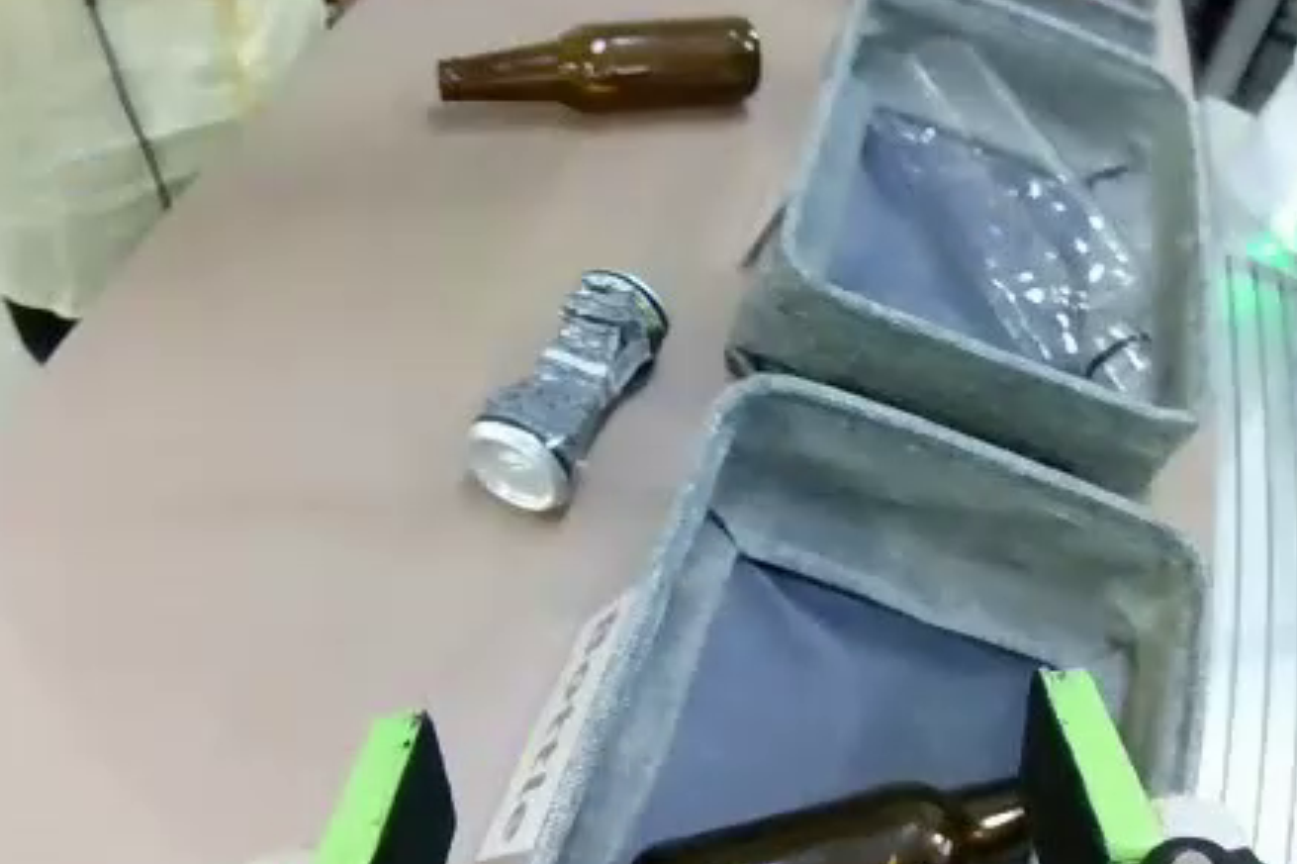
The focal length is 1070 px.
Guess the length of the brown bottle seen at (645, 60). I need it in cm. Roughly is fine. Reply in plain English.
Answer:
Around 19 cm long.
